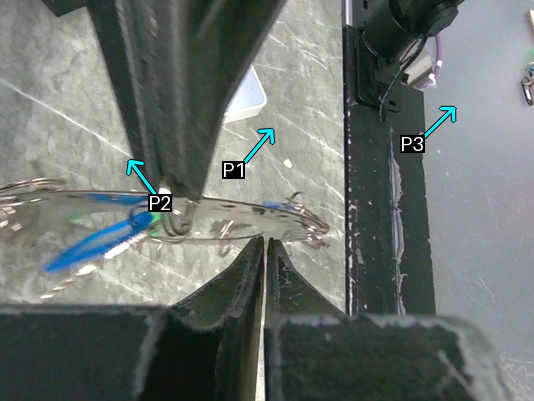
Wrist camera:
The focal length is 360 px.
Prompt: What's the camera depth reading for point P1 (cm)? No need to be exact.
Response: 40

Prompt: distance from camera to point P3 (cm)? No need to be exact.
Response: 52

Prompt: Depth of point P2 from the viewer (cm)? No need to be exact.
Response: 34

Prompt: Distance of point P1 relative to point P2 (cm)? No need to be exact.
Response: 15

